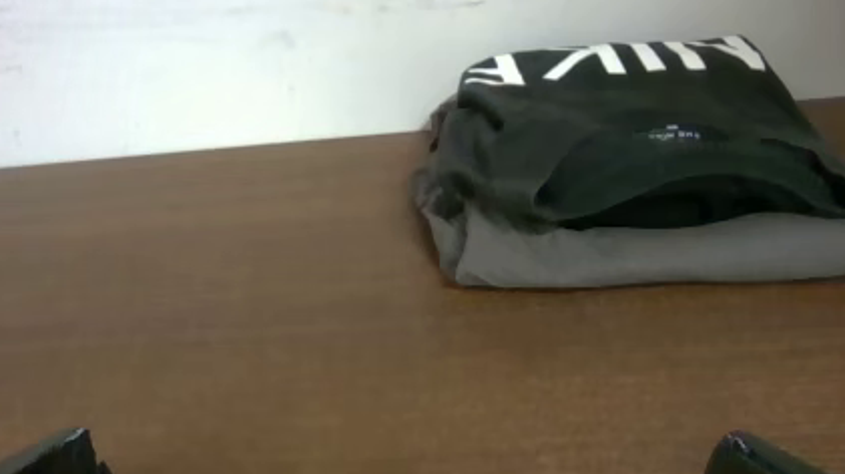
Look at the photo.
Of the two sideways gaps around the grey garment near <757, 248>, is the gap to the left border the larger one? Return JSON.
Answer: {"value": "yes"}
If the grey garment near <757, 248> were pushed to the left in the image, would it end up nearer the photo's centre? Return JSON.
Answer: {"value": "yes"}
